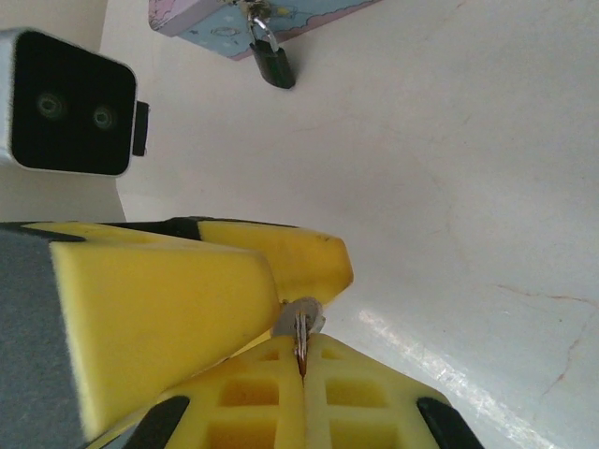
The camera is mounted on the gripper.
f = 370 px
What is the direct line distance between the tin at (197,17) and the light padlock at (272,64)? roughly 2.3 in
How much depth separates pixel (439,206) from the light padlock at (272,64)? roughly 2.4 in
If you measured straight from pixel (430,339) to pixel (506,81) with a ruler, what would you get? roughly 5.3 in
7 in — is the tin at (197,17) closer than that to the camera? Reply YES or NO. NO
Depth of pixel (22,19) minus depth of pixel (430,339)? roughly 13.3 in
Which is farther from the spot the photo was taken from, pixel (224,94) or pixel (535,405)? pixel (224,94)
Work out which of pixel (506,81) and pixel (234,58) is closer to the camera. pixel (506,81)
